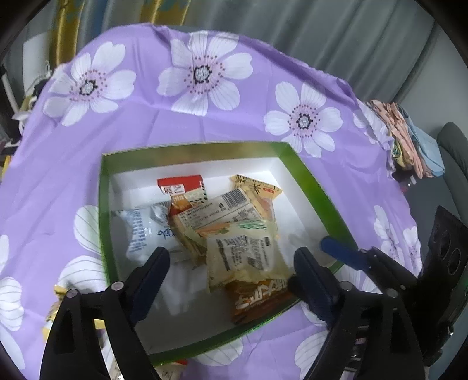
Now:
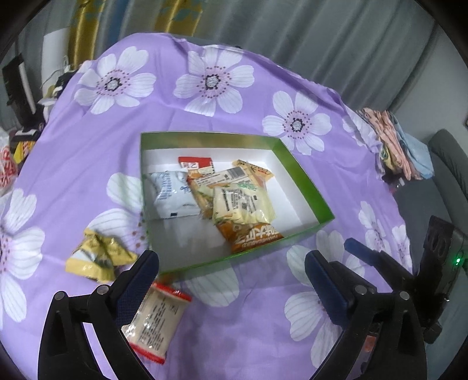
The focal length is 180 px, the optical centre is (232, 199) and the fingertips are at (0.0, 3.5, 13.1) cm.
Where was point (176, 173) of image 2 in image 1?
[151, 208]
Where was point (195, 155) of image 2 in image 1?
[180, 174]
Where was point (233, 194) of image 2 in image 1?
[234, 247]
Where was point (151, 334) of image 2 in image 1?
out of view
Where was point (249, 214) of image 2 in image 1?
[258, 271]
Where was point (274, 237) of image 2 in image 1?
[286, 290]
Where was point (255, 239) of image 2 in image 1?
[262, 299]
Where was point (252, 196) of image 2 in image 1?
[263, 240]
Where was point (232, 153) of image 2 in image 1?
[229, 166]
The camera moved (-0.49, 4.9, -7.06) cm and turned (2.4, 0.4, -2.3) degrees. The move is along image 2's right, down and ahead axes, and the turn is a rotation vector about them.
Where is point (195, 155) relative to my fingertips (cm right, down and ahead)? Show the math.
Match in image 1: (180, 174)
Lens distortion: small
With the camera's turn undone = (180, 174) rotated by (-2.4, -0.4, 2.3) degrees = (180, 180)
Shift in y = 180 - 155 = 25 px
Pixels from centre = 180 - 199 = -19 px
Depth = (focal length · move down - pixels from centre · move ahead) / shift = (180 · 4.9 - (-19) · (-7.06)) / 25 = (882 - 134.14) / 25 = 747.86 / 25 = 29.9 cm
Right of the camera ≈ -6.3 cm
Down from the camera ≈ -7.5 cm
From the fingertips = (right, down, depth) - fingertips = (-6.3, -7.5, 29.9) - (0.0, 3.5, 13.1) = (-6.3, -11.0, 16.8) cm
Between the fingers? no
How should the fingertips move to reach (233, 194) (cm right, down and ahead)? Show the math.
Match in image 1: (234, 247)
Lens distortion: small
With the camera's turn undone = (234, 247) rotated by (-2.4, -0.4, 2.3) degrees = (231, 255)
Shift in y = 255 - 194 = 61 px
Pixels from centre = 255 - 199 = 56 px
Depth = (focal length · move down - pixels from centre · move ahead) / shift = (180 · 4.9 - 56 · (-7.06)) / 61 = (882 - (-395.36)) / 61 = 1277.36 / 61 = 20.9 cm
Right of the camera = (x - centre x) · depth / focal length = (233 - 232) · 20.9 / 180 = 0.1 cm
Down from the camera = (y - centre y) · depth / focal length = (194 - 199) · 20.9 / 180 = -0.6 cm
From the fingertips = (right, down, depth) - fingertips = (0.1, -0.6, 20.9) - (0.0, 3.5, 13.1) = (0.1, -4.1, 7.8) cm
Between the fingers? no
